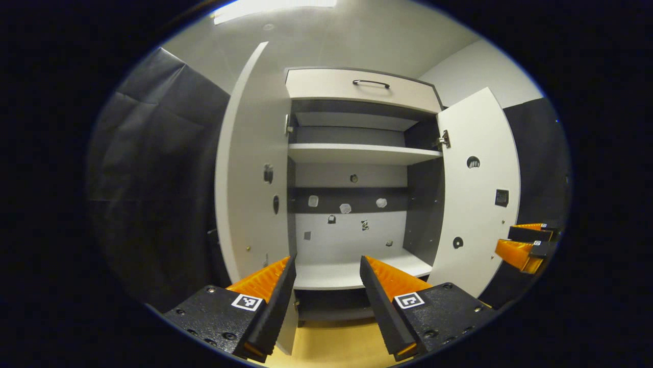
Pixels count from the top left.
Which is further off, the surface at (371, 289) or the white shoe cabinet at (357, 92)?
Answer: The white shoe cabinet at (357, 92) is farther.
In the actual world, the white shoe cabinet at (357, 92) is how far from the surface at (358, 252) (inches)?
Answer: Best guess: 26.0 in.
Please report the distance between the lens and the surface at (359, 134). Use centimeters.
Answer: It's roughly 64.3 cm from the lens.
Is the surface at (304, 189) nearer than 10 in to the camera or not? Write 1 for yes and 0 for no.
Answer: 0
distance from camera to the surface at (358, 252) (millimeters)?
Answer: About 636 mm from the camera.
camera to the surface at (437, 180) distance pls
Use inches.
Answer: 17.4 in from the camera.
